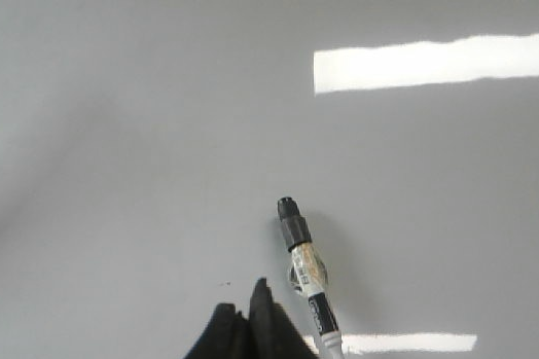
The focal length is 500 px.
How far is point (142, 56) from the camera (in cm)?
45.6
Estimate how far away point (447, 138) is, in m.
0.427
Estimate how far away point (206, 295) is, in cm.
39.2
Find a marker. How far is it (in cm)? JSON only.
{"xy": [308, 267], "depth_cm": 37.0}
